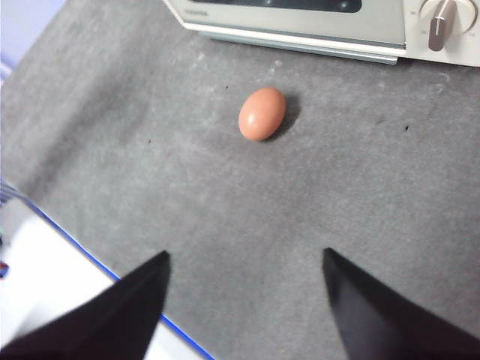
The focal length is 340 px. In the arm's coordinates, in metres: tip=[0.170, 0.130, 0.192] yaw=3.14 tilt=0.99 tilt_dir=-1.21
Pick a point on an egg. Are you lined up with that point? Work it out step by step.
Egg: pixel (262, 112)
Going straight down, the gripper lands at: (353, 321)
Gap right in the image ≈ -0.049 m
Gap up in the image ≈ 0.189 m
Image right, in the arm's axes = (cos(yaw), sin(yaw)) = (cos(3.14), sin(3.14)) = (-1.000, 0.002)
Image up, in the arm's axes = (-sin(yaw), cos(yaw)) = (-0.002, -1.000)
Move = gap right × image right + gap up × image up = -0.049 × (-1.000, 0.002) + 0.189 × (-0.002, -1.000) = (0.049, -0.189) m
Goal = tip + move = (0.170, 0.130) + (0.049, -0.189) = (0.219, -0.059) m
Distance to move = √(0.049² + (-0.189)²) = 0.195 m
Lined up (within 0.02 m)? 0.195 ≥ 0.02, so no
